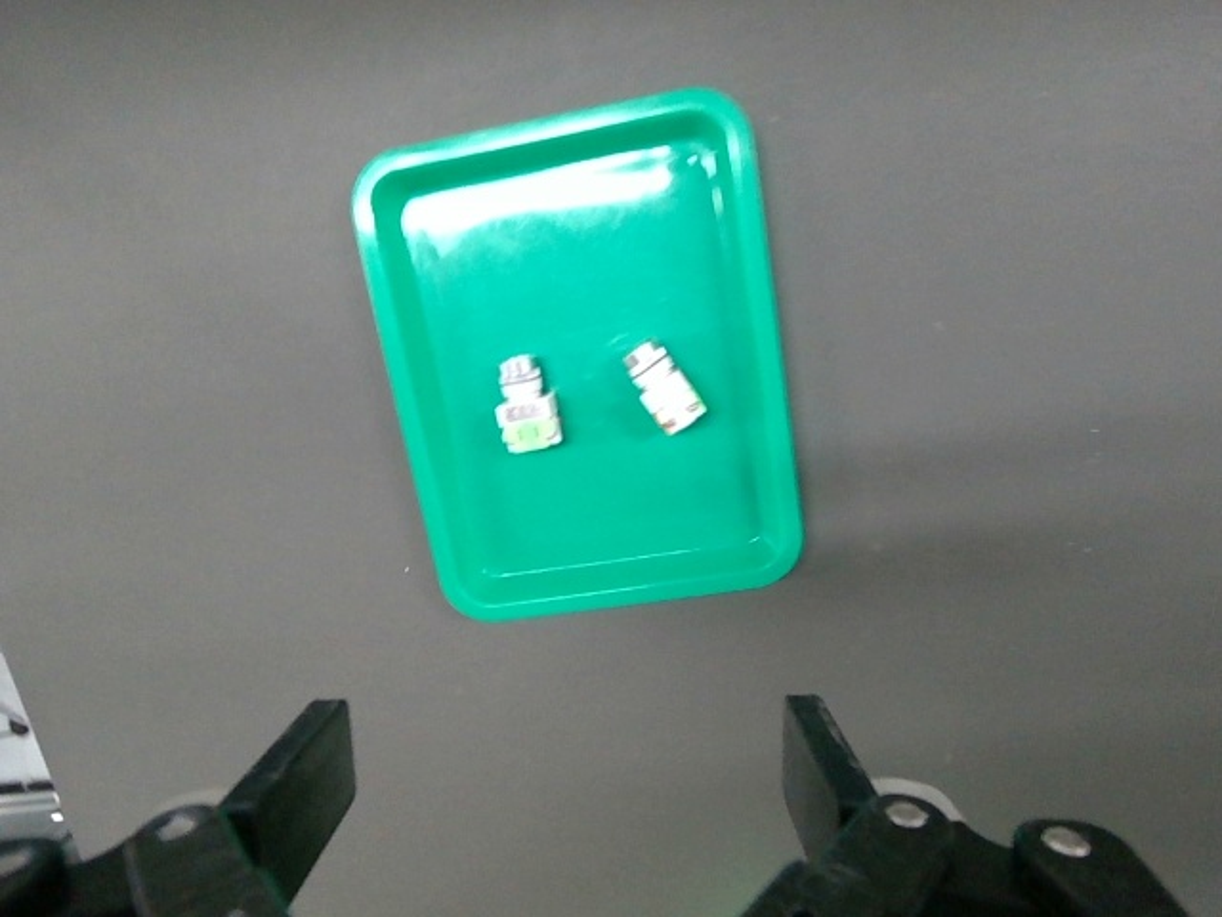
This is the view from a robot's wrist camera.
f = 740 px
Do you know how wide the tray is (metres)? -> 0.263 m
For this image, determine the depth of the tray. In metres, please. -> 0.506 m
